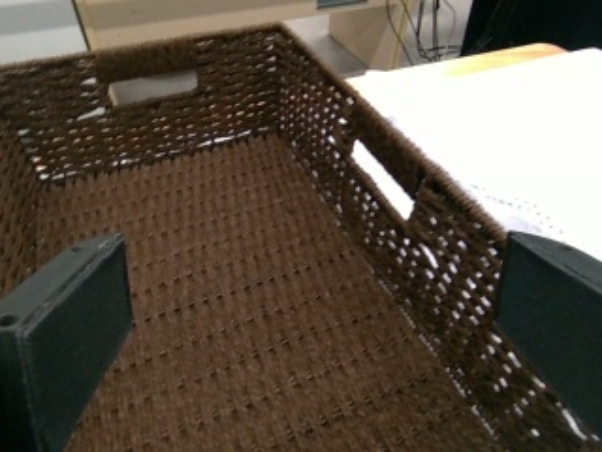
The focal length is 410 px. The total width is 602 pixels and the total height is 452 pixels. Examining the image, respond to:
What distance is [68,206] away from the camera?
0.357 metres

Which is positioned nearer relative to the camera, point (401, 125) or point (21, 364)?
point (21, 364)

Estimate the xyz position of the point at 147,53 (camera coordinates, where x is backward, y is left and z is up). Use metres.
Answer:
(-0.339, 0.132, 0.148)

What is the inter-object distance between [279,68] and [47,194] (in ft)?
0.825

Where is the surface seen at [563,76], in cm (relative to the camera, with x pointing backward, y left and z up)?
(-58.0, -35.3, 20.3)

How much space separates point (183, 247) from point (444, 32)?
75.78 inches

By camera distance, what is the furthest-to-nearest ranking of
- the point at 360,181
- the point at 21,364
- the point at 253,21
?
the point at 253,21 > the point at 360,181 > the point at 21,364

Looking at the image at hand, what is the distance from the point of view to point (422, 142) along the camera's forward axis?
45.9cm

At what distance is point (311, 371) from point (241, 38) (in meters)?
0.289

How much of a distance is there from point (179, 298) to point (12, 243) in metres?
0.125

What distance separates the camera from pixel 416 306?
286 millimetres

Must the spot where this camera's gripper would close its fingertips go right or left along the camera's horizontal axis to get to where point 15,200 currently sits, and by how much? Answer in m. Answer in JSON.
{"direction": "left", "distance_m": 0.223}

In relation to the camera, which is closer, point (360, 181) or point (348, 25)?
point (360, 181)

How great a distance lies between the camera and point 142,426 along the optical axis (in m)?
0.236

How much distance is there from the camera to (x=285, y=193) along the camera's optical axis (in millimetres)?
382

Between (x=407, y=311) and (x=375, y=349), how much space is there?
3.9cm

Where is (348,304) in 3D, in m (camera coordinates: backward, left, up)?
(-0.303, -0.034, -0.057)

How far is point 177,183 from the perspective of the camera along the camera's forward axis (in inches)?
15.15

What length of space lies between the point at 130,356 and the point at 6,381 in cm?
22.9

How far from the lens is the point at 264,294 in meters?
0.306

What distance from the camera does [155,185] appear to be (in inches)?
15.04

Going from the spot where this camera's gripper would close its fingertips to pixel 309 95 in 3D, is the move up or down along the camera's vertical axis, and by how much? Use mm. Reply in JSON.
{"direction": "up", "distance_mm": 120}

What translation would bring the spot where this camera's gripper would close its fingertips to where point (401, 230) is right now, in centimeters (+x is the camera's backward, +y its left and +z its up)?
(-16.4, -6.6, 0.4)

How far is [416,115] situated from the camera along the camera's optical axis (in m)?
0.497

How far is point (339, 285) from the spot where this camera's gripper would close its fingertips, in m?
0.206

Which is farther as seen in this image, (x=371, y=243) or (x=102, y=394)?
(x=371, y=243)

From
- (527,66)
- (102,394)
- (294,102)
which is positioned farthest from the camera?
(527,66)
